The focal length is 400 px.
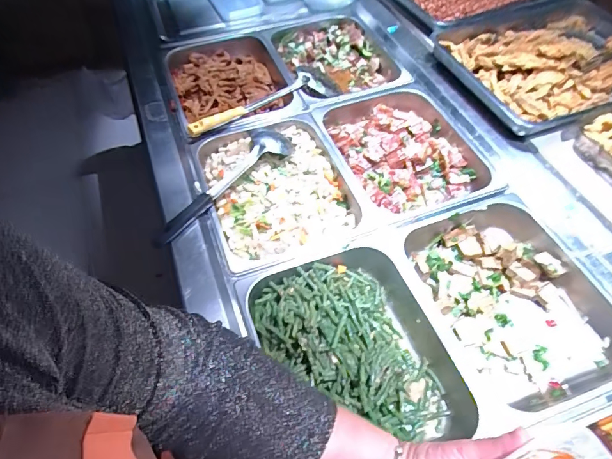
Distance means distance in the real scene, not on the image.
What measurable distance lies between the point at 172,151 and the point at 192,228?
0.591 feet

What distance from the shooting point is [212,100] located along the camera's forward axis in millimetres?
901

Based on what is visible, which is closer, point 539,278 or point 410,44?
point 539,278

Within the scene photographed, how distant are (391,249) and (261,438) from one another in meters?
0.415

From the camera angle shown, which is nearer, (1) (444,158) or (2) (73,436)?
(2) (73,436)

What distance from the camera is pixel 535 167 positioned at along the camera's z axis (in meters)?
0.761

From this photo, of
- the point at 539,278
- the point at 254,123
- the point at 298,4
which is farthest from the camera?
the point at 298,4

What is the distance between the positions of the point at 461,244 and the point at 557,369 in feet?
0.744

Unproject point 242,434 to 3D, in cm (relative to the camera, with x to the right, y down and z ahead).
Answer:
(-5.3, 16.7, 32.2)

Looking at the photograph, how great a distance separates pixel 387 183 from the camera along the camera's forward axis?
789mm

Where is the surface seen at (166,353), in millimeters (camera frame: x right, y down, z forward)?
(-102, 91, 286)

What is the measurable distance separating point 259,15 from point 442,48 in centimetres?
50.1

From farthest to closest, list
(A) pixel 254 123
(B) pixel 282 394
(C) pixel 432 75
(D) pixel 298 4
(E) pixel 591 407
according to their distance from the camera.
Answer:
(D) pixel 298 4, (C) pixel 432 75, (A) pixel 254 123, (E) pixel 591 407, (B) pixel 282 394

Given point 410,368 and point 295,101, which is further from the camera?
point 295,101

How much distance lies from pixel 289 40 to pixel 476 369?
867 millimetres

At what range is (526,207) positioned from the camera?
0.721 meters

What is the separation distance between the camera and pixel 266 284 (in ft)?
2.079

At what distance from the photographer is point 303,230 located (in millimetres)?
711

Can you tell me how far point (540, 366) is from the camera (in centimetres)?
62.1

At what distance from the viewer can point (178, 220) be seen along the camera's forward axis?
2.093 ft

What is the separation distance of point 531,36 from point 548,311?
0.574 meters

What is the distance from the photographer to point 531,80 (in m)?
0.844

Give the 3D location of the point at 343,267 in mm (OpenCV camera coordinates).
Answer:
(60, 63, 667)
